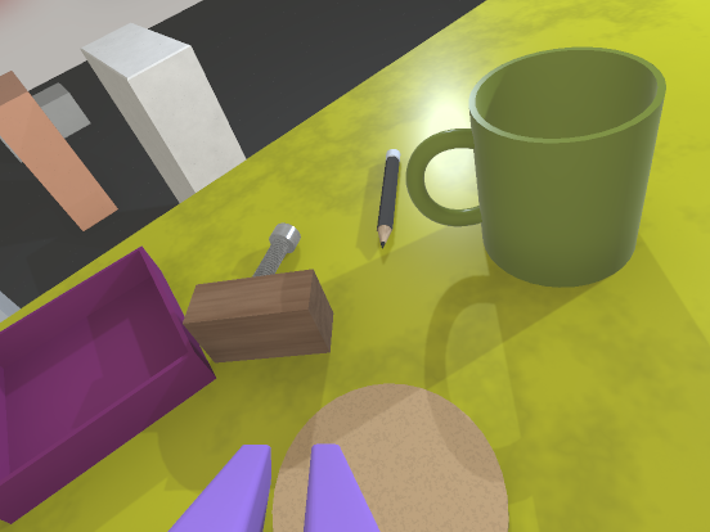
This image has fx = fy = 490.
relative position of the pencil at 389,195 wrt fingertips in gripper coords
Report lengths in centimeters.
4.7 to the right, then 4.3 up, then 22.5 forward
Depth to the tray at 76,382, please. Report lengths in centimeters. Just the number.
29.5
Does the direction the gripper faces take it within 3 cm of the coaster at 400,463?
no
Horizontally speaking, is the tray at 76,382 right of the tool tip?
no
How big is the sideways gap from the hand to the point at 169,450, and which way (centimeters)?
7.4 to the left
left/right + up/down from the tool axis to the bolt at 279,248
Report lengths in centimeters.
2.5 to the left, then 1.0 up
